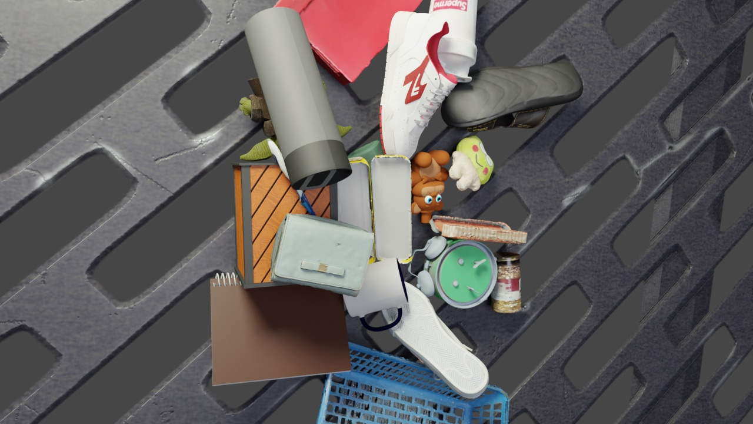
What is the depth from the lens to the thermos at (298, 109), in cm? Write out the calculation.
Edge pixels: (267, 9), (323, 187)
Physical size across the line of sight ≈ 25.3 cm
Apparent size = √((323 − 267)² + (187 − 9)²) = 187 px
Focal length ≈ 540 px
Depth = focal length × physical size ÷ apparent size = 540 × 25.3 ÷ 187 = 73.1 cm
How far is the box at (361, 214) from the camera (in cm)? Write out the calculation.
Edge pixels: (377, 156), (377, 260)
Physical size across the line of sight ≈ 16.9 cm
Apparent size = 260 − 156 = 104 px
Depth = focal length × physical size ÷ apparent size = 540 × 16.9 ÷ 104 = 87.8 cm
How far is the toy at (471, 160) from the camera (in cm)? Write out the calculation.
Edge pixels: (474, 135), (474, 191)
Physical size across the line of sight ≈ 9.9 cm
Apparent size = 191 − 135 = 56 px
Depth = focal length × physical size ÷ apparent size = 540 × 9.9 ÷ 56 = 95.5 cm
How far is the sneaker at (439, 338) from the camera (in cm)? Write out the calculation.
Edge pixels: (402, 308), (487, 385)
Physical size across the line of sight ≈ 19.6 cm
Apparent size = √((487 − 402)² + (385 − 308)²) = 115 px
Depth = focal length × physical size ÷ apparent size = 540 × 19.6 ÷ 115 = 92.0 cm
